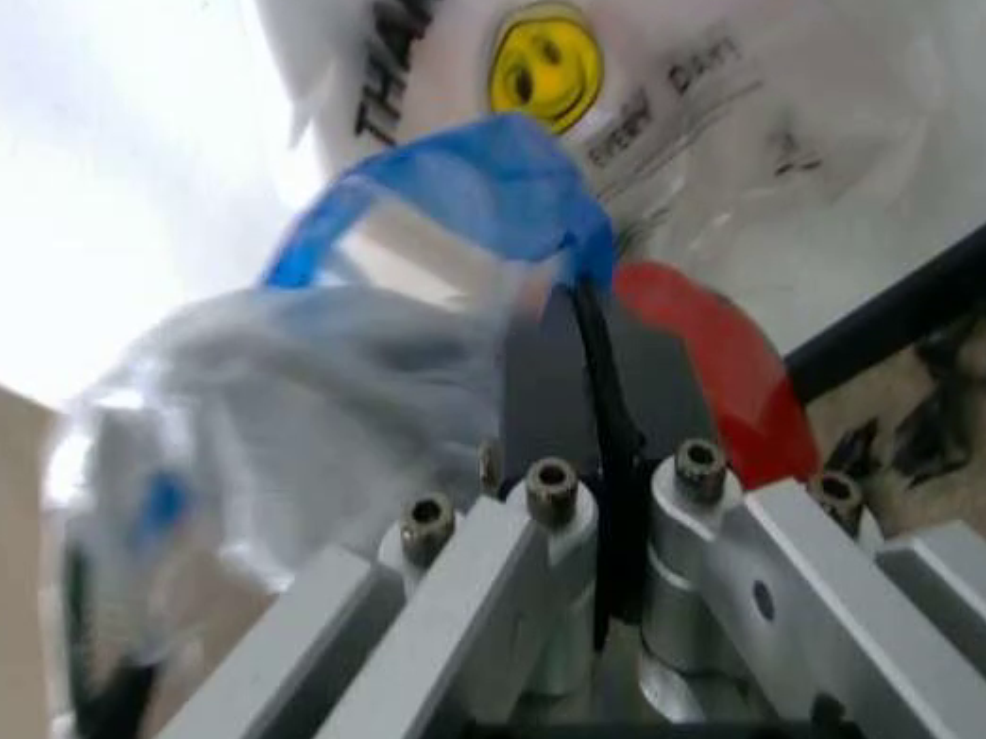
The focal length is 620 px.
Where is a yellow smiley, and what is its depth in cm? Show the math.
Location: (544, 76)
Edges: (495, 45), (600, 83)
Size in the image = √((600 - 495)² + (83 - 45)²) = 112 px
True size ≈ 6.9 cm
Distance = focal length · true size / size in the image = 620 · 6.9 / 112 = 38.2 cm
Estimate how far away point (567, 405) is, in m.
0.105
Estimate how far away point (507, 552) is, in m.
0.073
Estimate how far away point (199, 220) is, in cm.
55.4
